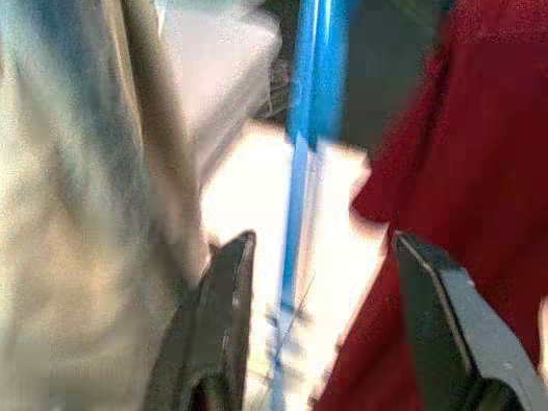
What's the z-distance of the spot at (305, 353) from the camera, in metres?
0.822

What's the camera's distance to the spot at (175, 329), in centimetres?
7.3

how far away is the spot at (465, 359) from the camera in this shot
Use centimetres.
6.9

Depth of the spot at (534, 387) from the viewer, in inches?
2.6

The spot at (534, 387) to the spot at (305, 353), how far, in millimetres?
799

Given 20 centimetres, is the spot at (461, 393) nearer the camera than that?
Yes.

